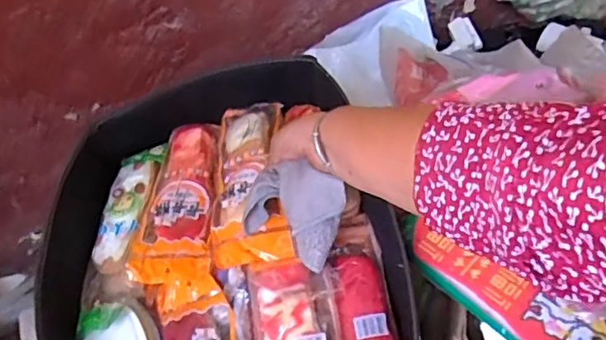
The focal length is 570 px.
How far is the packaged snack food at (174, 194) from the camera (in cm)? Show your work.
Opposite edges: (178, 127), (165, 280)
Physical span ≈ 18.0 cm
Span in the image = √((178 − 165)² + (280 − 127)²) = 154 px
Depth = focal length × physical span ÷ span in the image = 570 × 18.0 ÷ 154 = 66.6 cm
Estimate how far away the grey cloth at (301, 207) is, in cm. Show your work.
Opposite edges: (252, 184), (337, 232)
Physical span ≈ 10.0 cm
Span in the image = √((337 − 252)² + (232 − 184)²) = 98 px
Depth = focal length × physical span ÷ span in the image = 570 × 10.0 ÷ 98 = 58.2 cm
